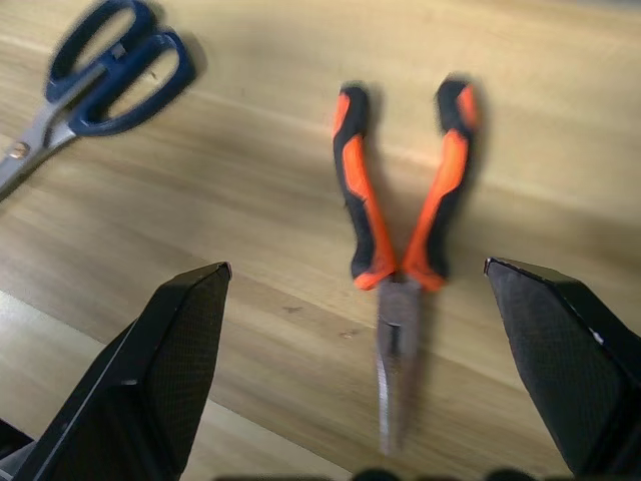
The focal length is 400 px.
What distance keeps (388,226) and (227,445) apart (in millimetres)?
122

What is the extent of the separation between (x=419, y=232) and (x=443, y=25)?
10.7cm

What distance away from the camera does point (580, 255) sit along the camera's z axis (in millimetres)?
161

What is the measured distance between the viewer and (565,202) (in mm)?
166

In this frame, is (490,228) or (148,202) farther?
(148,202)

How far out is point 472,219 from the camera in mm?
171

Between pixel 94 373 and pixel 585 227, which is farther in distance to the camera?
pixel 585 227

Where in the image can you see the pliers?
[399, 301]

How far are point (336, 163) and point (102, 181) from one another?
13.0 centimetres

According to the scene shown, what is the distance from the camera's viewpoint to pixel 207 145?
0.21 metres

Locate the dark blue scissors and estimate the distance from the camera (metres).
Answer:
(96, 74), 0.220 metres

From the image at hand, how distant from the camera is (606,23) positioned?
178mm

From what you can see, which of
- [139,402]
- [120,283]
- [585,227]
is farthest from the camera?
[120,283]

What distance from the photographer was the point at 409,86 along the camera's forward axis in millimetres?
189

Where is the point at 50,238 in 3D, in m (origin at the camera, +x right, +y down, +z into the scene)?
(-0.147, -0.001, 0.215)

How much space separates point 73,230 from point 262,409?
0.14 metres

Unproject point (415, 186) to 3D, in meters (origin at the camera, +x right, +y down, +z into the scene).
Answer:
(0.044, -0.025, 0.179)

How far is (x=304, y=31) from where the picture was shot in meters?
0.21

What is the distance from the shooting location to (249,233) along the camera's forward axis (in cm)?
19.2
